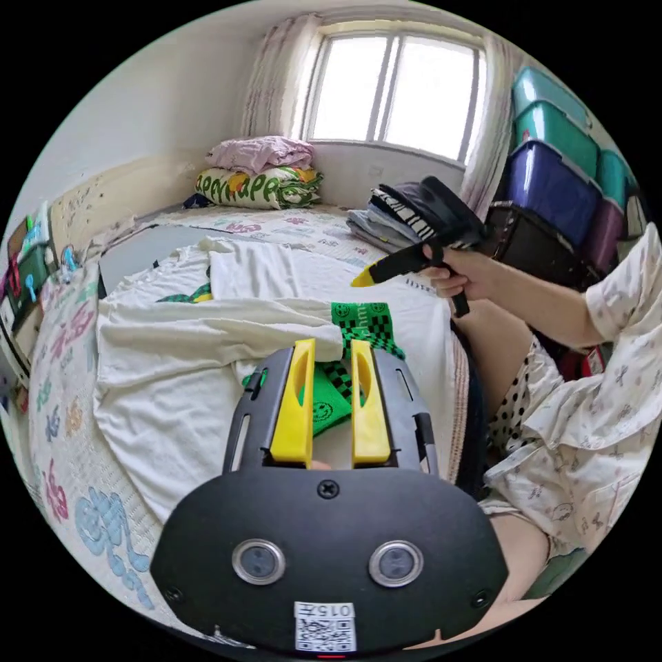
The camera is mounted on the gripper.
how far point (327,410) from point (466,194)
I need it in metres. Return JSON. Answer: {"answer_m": 1.740}
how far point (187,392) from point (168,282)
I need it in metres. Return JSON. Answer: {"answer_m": 0.422}
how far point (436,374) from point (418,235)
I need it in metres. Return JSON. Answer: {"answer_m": 0.656}
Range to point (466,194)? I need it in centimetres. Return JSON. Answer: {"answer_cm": 101.9}
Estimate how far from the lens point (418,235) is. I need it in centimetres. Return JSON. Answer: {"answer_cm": 71.4}
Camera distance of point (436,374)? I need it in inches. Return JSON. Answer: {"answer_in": 12.9}
